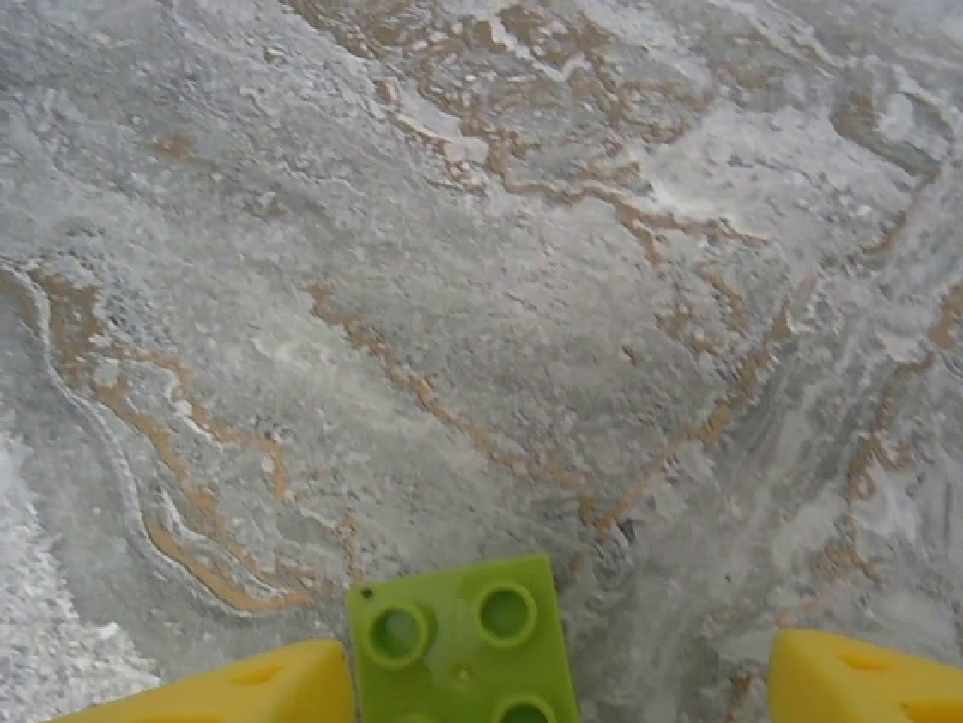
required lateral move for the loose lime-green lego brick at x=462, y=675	Left
